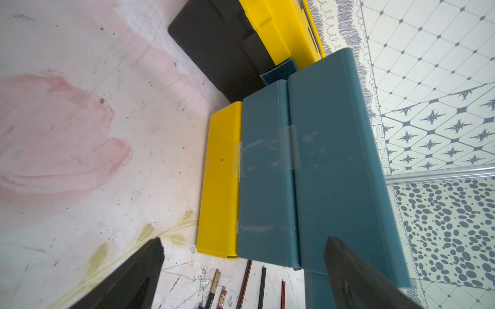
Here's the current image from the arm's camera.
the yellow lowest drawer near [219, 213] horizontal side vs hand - Left.
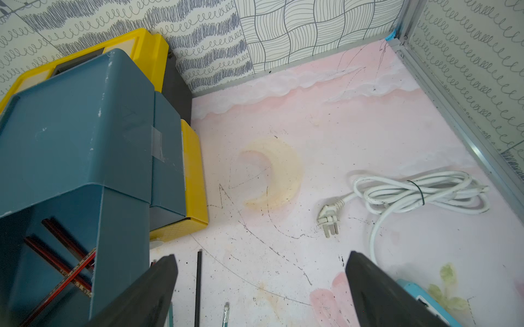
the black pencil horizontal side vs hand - Left.
